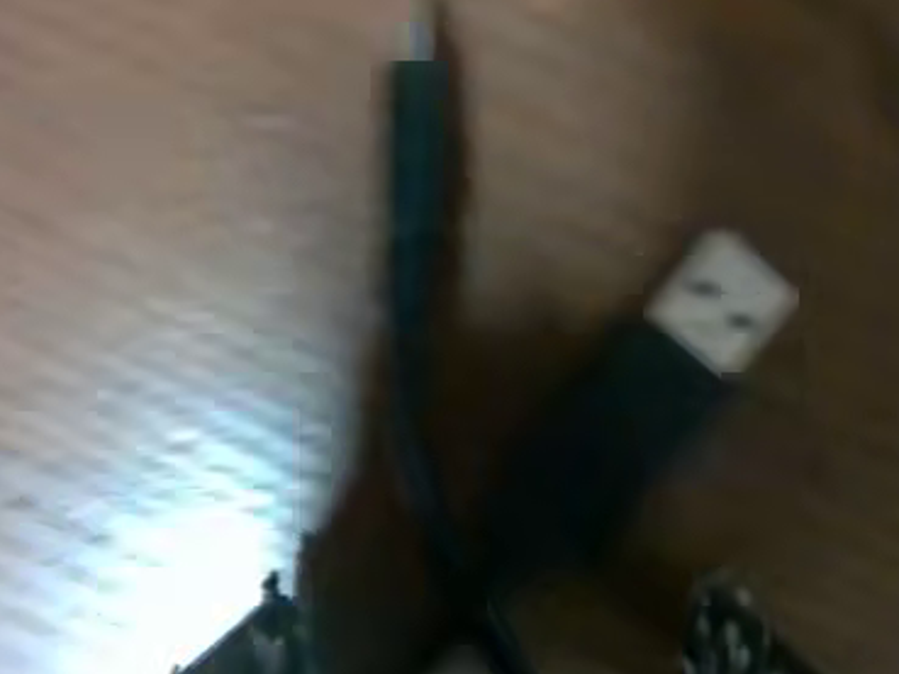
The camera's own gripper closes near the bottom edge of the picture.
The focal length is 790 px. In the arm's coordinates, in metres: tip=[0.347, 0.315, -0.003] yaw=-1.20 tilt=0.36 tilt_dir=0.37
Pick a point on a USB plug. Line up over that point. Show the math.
USB plug: at (719, 310)
Going straight down, the gripper lands at: (478, 649)
Offset right in the picture ≈ 0.029 m
Offset up in the picture ≈ 0.044 m
Picture right, in the arm's axes = (cos(yaw), sin(yaw)) = (cos(-1.20), sin(-1.20)) = (0.362, -0.932)
Picture up, in the arm's axes = (-sin(yaw), cos(yaw)) = (0.932, 0.362)
Move = offset right × picture right + offset up × picture up = 0.029 × (0.362, -0.932) + 0.044 × (0.932, 0.362) = (0.052, -0.011) m
Goal = tip + move = (0.347, 0.315) + (0.052, -0.011) = (0.399, 0.304) m
Length of the move = √(0.052² + (-0.011)²) = 0.053 m
Lined up before the move (within 0.02 m)? 0.053 ≥ 0.02, so no
